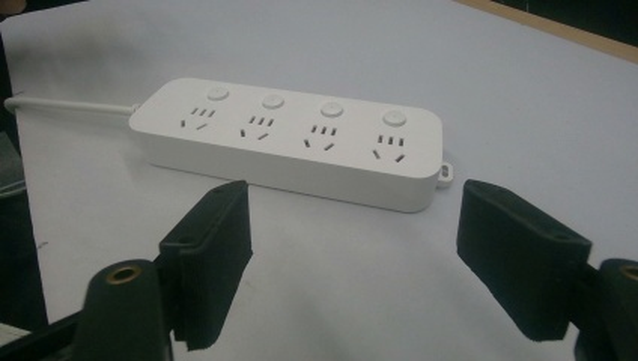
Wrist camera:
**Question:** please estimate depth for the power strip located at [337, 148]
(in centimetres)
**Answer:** Somewhere near 19.4 centimetres.

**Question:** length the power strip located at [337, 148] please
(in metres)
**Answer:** 0.215 metres, roughly.

